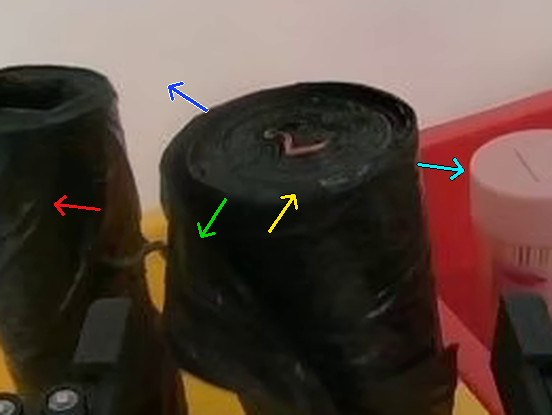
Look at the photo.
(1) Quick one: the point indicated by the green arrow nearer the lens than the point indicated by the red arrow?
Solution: Yes.
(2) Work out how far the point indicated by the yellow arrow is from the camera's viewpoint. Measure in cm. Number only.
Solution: 13.8
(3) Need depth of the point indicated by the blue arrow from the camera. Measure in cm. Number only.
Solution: 39.4
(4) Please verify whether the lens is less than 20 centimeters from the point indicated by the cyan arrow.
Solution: No.
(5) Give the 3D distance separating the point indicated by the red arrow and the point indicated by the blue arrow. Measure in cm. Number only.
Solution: 20.4
